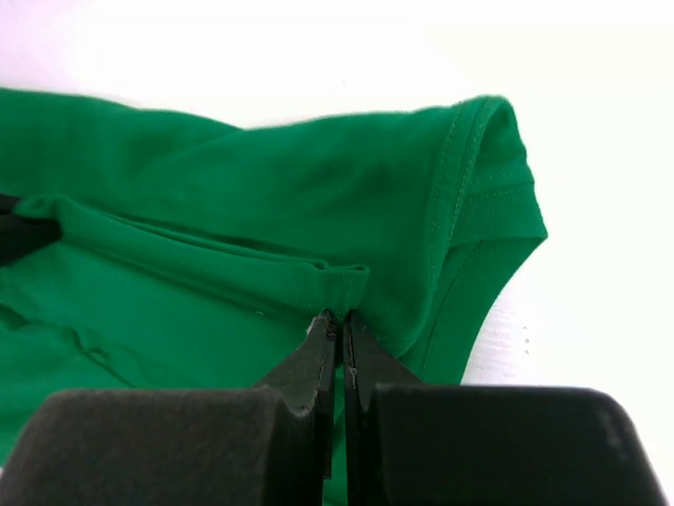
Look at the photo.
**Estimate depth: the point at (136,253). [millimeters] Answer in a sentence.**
The point at (136,253) appears at a camera distance of 183 mm.

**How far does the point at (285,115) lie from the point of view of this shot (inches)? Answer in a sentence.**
From the viewpoint of this photo, the point at (285,115) is 7.2 in away.

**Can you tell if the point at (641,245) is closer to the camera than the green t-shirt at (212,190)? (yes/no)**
Yes

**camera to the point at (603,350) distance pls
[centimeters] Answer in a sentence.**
The distance from the camera to the point at (603,350) is 15.9 cm.

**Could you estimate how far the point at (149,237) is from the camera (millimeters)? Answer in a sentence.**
Seen from the camera, the point at (149,237) lies at a depth of 179 mm.

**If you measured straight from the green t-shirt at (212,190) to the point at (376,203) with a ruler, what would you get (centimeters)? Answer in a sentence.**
Measured point to point, the green t-shirt at (212,190) and the point at (376,203) are 7.4 cm apart.

